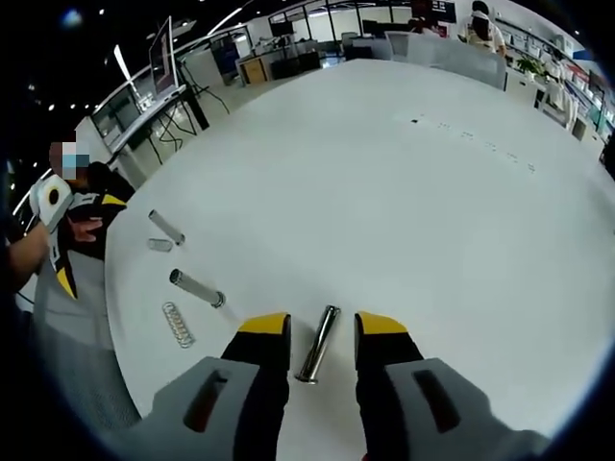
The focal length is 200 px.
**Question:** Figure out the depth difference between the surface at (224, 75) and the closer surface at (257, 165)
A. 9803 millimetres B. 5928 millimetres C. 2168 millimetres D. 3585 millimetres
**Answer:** D.

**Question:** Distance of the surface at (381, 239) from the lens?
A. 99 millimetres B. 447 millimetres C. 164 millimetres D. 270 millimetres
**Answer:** C.

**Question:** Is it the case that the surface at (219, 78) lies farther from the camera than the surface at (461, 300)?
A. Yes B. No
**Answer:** A.

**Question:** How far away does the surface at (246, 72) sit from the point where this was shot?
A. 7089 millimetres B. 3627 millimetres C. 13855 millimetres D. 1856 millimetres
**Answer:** B.

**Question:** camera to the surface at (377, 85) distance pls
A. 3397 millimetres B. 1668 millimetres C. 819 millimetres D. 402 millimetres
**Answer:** D.

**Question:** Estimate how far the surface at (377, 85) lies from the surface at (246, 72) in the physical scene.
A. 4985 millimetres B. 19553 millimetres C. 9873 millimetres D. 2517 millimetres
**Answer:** A.

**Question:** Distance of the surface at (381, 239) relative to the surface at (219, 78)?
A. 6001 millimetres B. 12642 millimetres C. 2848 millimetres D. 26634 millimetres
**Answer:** A.

